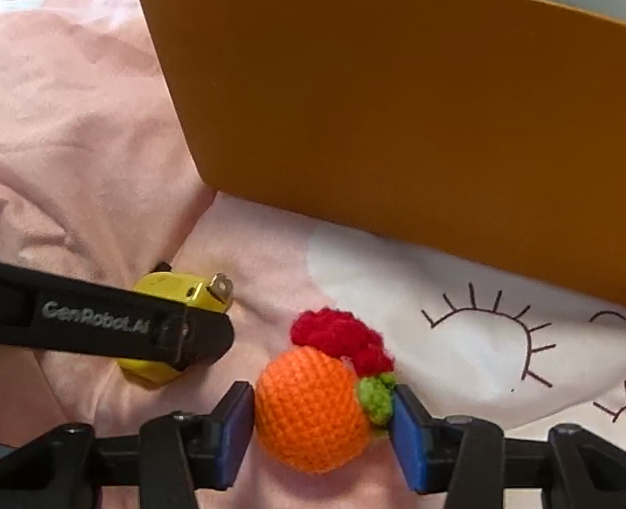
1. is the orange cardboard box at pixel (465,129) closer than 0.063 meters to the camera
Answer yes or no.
no
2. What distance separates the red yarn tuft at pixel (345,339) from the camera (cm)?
roughly 14.1 centimeters
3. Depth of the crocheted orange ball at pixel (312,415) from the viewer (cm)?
roughly 12.7 centimeters
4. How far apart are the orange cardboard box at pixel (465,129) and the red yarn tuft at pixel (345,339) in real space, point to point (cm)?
roughly 7.9 centimeters
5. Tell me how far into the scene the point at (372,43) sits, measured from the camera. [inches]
roughly 5.7 inches
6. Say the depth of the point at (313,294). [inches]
roughly 8.3 inches
